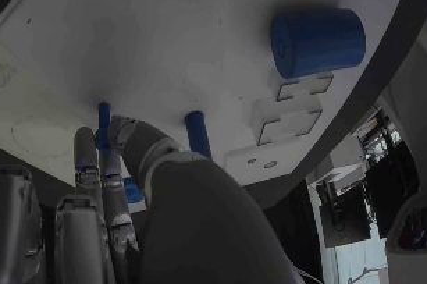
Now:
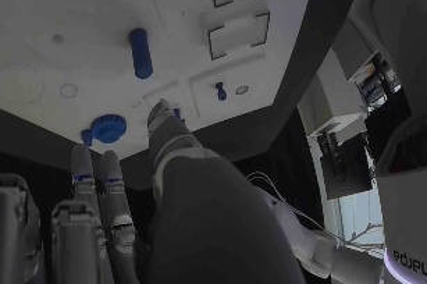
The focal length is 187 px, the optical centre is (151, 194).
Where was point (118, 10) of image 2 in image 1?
[183, 89]
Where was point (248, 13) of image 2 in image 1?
[302, 108]
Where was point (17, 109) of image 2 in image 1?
[35, 160]
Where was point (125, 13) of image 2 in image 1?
[189, 93]
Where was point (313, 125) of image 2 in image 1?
[314, 178]
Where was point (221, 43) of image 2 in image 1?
[270, 133]
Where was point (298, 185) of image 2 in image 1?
[298, 236]
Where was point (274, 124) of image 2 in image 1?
[287, 187]
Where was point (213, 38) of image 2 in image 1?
[266, 128]
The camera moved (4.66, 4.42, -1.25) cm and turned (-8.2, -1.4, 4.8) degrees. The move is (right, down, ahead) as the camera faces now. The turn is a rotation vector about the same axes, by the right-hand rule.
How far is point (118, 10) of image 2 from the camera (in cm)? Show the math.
Match in image 1: (183, 89)
Lens distortion: too large to triangulate
Estimated depth ≈ 12.5 cm
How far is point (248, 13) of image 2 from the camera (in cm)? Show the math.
Match in image 1: (302, 108)
Lens distortion: too large to triangulate
Estimated depth ≈ 13.4 cm
